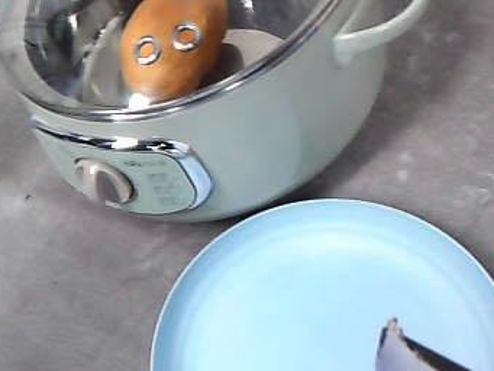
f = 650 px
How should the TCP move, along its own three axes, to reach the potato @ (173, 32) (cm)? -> 1 right, 3 up and 32 forward
